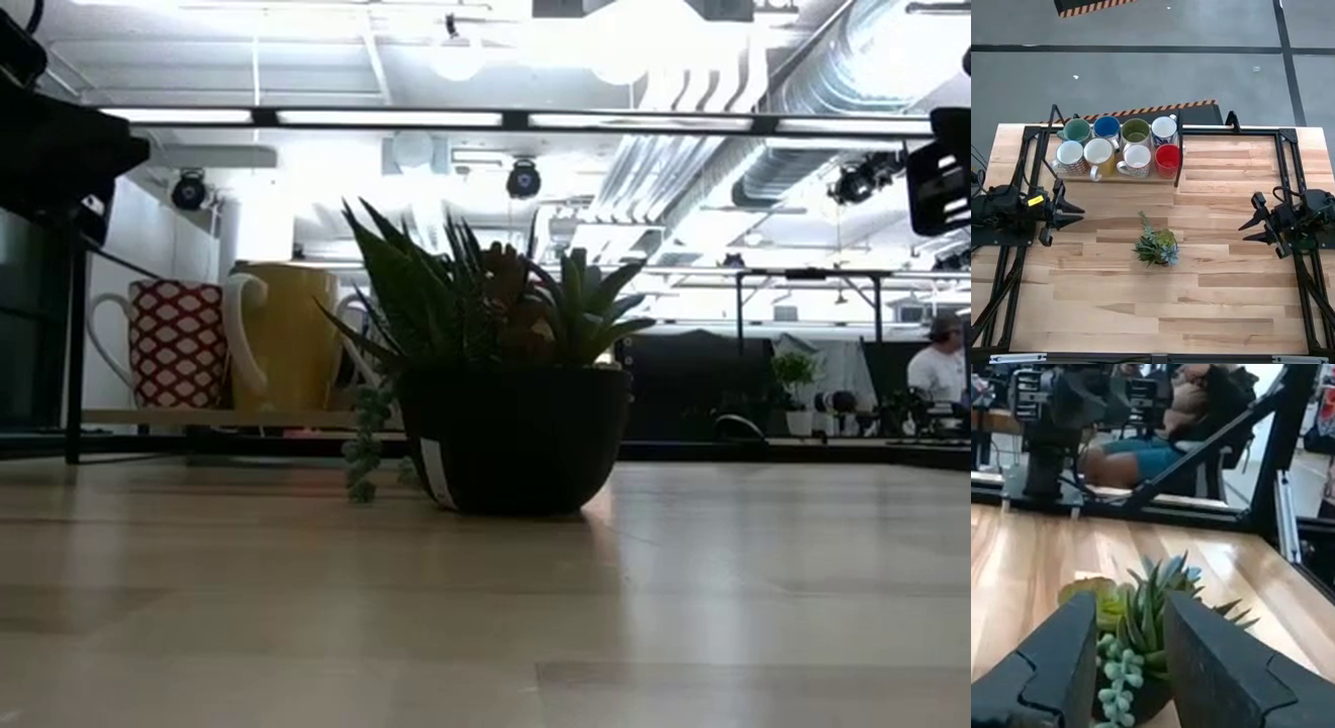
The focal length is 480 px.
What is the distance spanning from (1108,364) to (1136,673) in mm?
422

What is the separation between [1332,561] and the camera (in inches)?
34.32

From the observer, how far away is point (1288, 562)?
2.416 ft

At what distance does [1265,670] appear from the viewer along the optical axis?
0.238 feet

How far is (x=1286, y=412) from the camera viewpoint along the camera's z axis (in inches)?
30.14

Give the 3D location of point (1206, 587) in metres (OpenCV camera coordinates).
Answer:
(0.061, 0.049, 0.599)

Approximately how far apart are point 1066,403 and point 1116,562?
0.206 meters

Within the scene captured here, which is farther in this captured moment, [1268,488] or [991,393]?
[991,393]

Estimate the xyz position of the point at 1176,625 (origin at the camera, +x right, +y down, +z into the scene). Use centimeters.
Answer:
(0.4, 1.5, 9.5)

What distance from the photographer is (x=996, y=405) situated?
1.746 m

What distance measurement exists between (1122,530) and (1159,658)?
1.466 ft

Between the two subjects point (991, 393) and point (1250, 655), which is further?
point (991, 393)

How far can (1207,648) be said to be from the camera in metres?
0.079

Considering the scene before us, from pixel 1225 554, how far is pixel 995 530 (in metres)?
0.329

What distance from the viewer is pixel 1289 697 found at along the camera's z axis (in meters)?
0.065

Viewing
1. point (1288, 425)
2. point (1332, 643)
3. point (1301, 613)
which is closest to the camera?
point (1332, 643)

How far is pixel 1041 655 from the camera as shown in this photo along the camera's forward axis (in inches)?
2.84

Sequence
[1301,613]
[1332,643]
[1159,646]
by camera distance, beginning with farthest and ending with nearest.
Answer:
[1301,613] → [1332,643] → [1159,646]

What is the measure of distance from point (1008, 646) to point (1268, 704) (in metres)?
0.372

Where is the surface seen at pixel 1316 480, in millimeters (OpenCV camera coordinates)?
(1220, -496, 3828)

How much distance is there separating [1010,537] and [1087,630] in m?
0.571

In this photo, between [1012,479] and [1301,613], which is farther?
[1012,479]

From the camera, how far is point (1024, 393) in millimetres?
541
